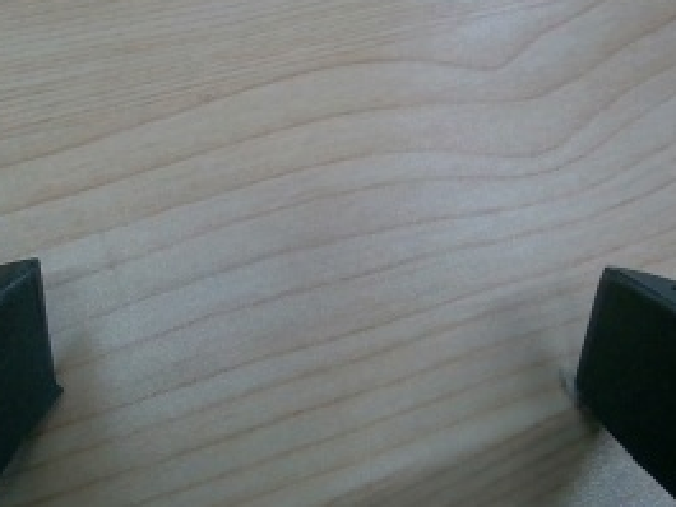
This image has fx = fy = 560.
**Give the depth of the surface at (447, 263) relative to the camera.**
Its depth is about 0.11 meters.

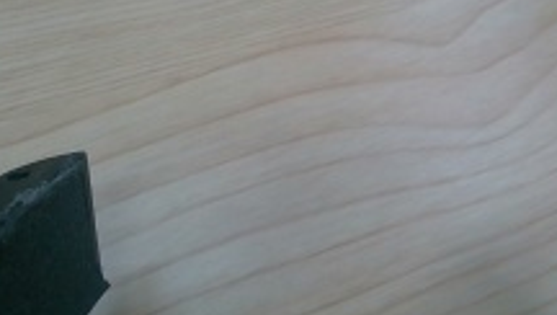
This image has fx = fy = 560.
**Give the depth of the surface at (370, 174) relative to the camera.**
Its depth is about 0.12 meters.

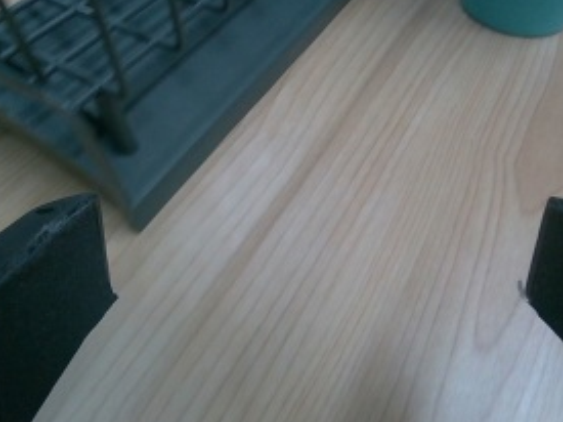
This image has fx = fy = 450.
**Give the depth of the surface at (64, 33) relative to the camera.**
Its depth is about 0.17 meters.

